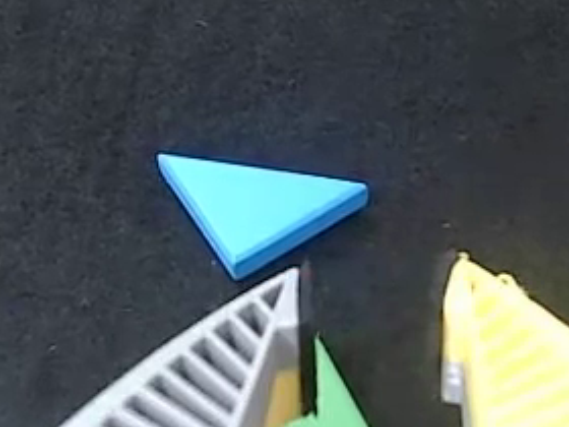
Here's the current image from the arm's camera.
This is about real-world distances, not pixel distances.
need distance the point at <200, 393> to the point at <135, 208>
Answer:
3.1 in
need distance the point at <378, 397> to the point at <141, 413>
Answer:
2.5 in
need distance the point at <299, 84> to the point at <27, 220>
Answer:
2.4 in
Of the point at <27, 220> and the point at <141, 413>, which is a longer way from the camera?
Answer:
the point at <27, 220>
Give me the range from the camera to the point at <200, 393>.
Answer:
4.3 in
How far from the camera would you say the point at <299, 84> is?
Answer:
7.7 in
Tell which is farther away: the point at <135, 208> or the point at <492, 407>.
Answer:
the point at <135, 208>
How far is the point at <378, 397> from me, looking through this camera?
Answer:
6.3 in
